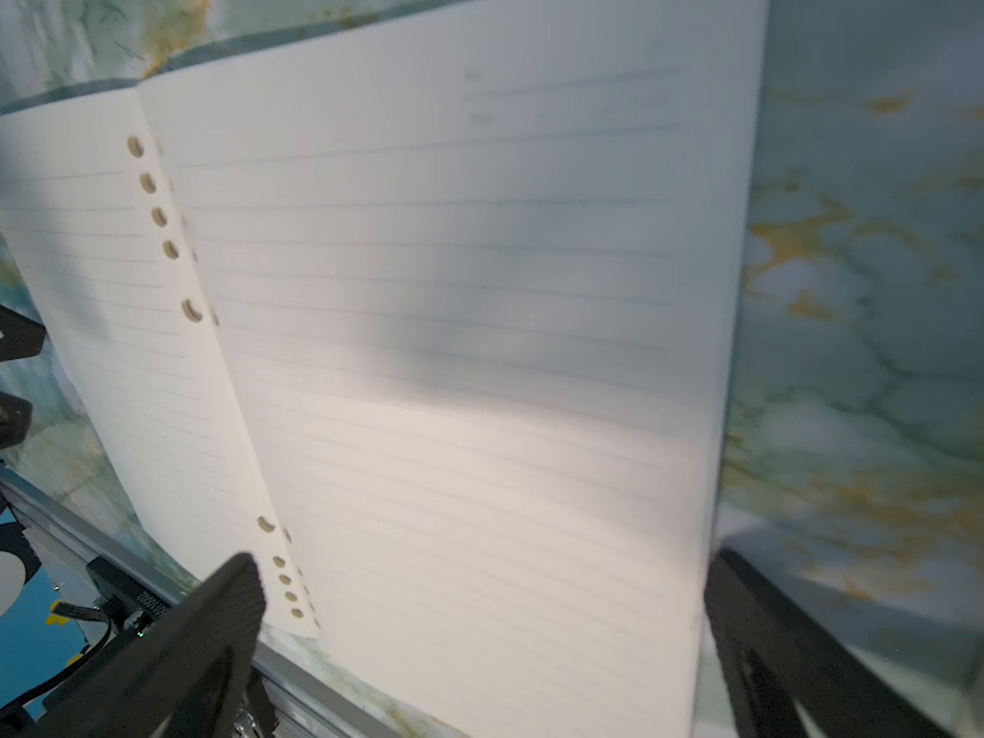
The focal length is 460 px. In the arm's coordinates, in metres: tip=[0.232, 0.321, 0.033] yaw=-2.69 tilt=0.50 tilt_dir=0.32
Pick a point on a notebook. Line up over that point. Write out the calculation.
Notebook: at (379, 250)
Going straight down, the gripper lands at: (511, 504)
Error right in the picture ≈ -0.034 m
Error up in the picture ≈ 0.056 m
Picture right, in the arm's axes = (cos(yaw), sin(yaw)) = (cos(-2.69), sin(-2.69)) = (-0.900, -0.436)
Picture up, in the arm's axes = (-sin(yaw), cos(yaw)) = (0.436, -0.900)
Move = error right × picture right + error up × picture up = -0.034 × (-0.900, -0.436) + 0.056 × (0.436, -0.900) = (0.055, -0.036) m
Target = tip + move = (0.232, 0.321) + (0.055, -0.036) = (0.287, 0.285) m
Length of the move = √(0.055² + (-0.036)²) = 0.066 m
Lined up already (within 0.02 m)? 0.066 ≥ 0.02, so no
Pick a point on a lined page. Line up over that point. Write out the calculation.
Lined page: at (71, 158)
Going straight down, the gripper lands at: (511, 504)
Error right in the picture ≈ -0.161 m
Error up in the picture ≈ 0.069 m
Picture right, in the arm's axes = (cos(yaw), sin(yaw)) = (cos(-2.69), sin(-2.69)) = (-0.900, -0.436)
Picture up, in the arm's axes = (-sin(yaw), cos(yaw)) = (0.436, -0.900)
Move = error right × picture right + error up × picture up = -0.161 × (-0.900, -0.436) + 0.069 × (0.436, -0.900) = (0.175, 0.008) m
Target = tip + move = (0.232, 0.321) + (0.175, 0.008) = (0.407, 0.329) m
Length of the move = √(0.175² + 0.008²) = 0.175 m
Lined up already (within 0.02 m)? 0.175 ≥ 0.02, so no
